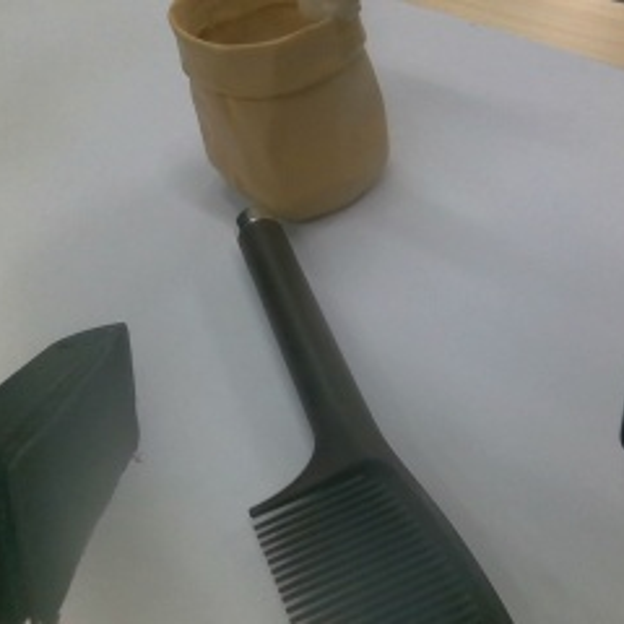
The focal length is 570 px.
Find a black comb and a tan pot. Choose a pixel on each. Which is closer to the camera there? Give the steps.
Black comb: pixel (365, 552), depth ≈ 15.4 cm
Tan pot: pixel (279, 68), depth ≈ 19.2 cm
Comparison: 15.4 < 19.2
Answer: black comb
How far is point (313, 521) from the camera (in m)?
0.163
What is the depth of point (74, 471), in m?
0.075
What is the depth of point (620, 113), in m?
0.258
